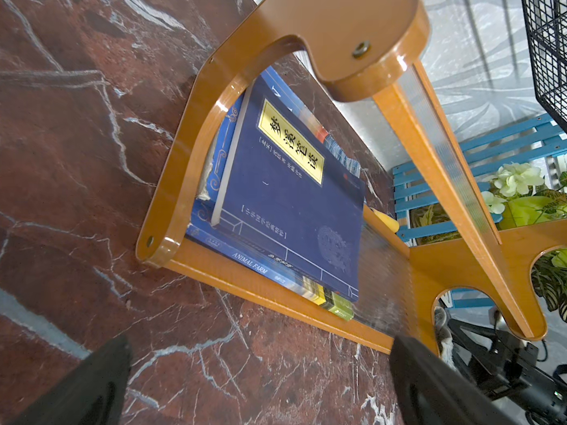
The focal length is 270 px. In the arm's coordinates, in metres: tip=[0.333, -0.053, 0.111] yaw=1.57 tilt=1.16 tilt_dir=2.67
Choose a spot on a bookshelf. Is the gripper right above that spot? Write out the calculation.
Bookshelf: at (365, 51)
Where the gripper would land: (133, 351)
Error right in the image ≈ -0.008 m (measured parallel to the ground, though from here the point appears right of the landing spot)
Error up in the image ≈ 0.086 m
Image right, in the arm's axes = (cos(yaw), sin(yaw)) = (cos(1.57), sin(1.57)) = (0.001, 1.000)
Image up, in the arm's axes = (-sin(yaw), cos(yaw)) = (-1.000, 0.001)
Move = error right · image right + error up · image up = -0.008 · (0.001, 1.000) + 0.086 · (-1.000, 0.001) = (-0.086, -0.008) m
New position = tip + move = (0.333, -0.053) + (-0.086, -0.008) = (0.247, -0.061) m
Length of the move = √((-0.086)² + (-0.008)²) = 0.086 m
Lined up (within 0.02 m)? 0.086 ≥ 0.02, so no
